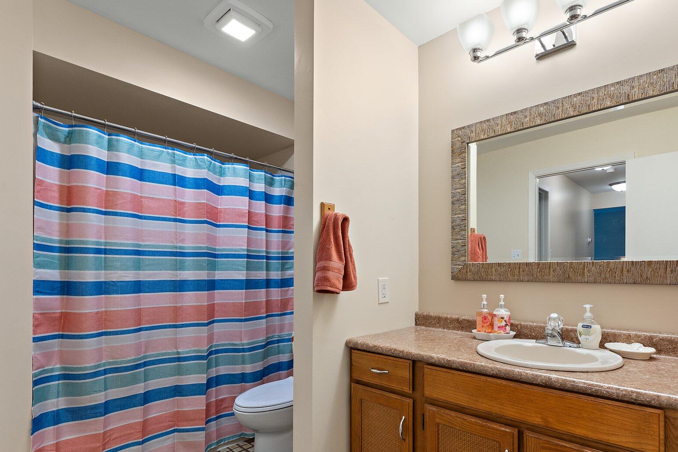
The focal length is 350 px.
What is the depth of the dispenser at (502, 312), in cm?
160.6
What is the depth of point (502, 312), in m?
1.576
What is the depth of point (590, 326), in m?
1.315
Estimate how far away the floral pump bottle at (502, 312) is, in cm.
160.6
